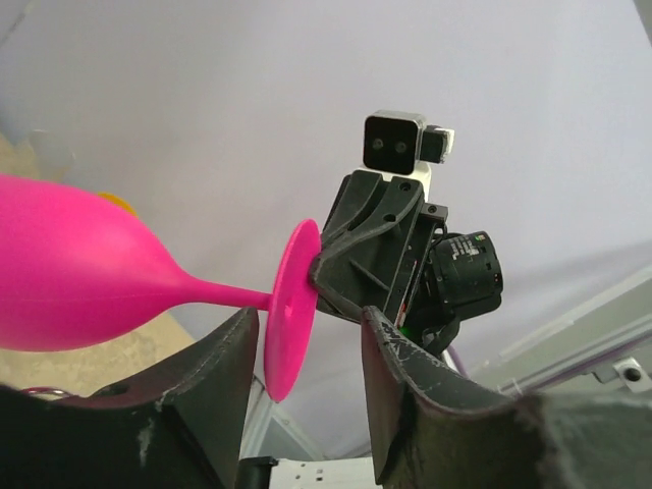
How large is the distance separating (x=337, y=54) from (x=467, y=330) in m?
0.571

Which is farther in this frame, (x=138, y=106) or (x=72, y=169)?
(x=72, y=169)

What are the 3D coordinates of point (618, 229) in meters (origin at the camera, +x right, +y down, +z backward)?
(0.521, -0.033, -0.710)

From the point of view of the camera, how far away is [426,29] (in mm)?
601

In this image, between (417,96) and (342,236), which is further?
(417,96)

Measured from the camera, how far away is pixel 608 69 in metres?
0.613

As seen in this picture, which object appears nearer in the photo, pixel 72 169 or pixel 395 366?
pixel 395 366

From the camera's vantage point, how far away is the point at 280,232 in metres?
0.734

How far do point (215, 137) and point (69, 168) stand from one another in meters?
0.291

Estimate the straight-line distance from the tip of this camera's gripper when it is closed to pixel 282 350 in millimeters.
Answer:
22

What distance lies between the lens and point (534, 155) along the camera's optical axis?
66.5cm

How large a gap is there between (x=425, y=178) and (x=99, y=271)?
0.750ft

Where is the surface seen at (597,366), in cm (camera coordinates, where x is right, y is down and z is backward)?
(46.0, 20.4, -67.6)

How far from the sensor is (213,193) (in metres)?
0.715

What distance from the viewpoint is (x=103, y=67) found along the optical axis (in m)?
0.658

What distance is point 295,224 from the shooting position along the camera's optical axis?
728 mm

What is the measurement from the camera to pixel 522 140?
25.89 inches

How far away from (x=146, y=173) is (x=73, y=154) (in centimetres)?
13.9

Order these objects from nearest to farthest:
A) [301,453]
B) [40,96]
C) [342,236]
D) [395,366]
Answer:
1. [395,366]
2. [342,236]
3. [40,96]
4. [301,453]

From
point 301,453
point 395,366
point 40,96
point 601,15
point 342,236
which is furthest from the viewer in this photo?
point 301,453

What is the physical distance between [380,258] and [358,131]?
0.455 m

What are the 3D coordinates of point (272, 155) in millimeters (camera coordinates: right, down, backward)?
(-101, -160, -683)

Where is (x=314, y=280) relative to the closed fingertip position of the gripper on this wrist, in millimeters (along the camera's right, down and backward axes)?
(0, -10, -33)

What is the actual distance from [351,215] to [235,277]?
22.47 inches

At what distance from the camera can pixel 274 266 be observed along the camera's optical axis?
2.496 ft

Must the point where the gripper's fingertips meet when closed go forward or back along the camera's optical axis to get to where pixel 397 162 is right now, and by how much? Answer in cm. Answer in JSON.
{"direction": "forward", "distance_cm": 15.3}

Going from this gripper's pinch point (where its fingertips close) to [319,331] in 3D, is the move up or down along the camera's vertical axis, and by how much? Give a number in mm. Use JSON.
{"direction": "down", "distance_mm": 141}
